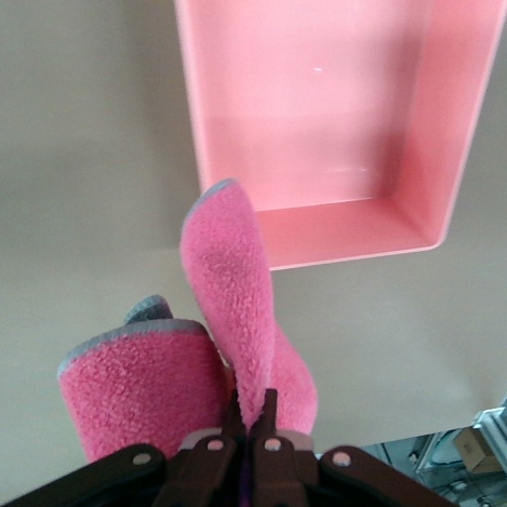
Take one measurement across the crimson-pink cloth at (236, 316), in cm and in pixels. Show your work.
Actual span ≈ 2.5 cm
Edge pixels: (209, 326), (273, 304)
Apparent span = √((273 - 209)² + (326 - 304)²) = 68 px
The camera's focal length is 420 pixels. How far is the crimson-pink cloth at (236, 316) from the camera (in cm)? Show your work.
Depth = focal length × actual span / apparent span = 420 × 2.5 / 68 = 15.4 cm
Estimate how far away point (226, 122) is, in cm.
42.1
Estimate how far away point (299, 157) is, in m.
0.462
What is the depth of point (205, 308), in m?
0.157
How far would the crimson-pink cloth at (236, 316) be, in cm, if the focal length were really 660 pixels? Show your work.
Depth = focal length × actual span / apparent span = 660 × 2.5 / 68 = 24.3 cm
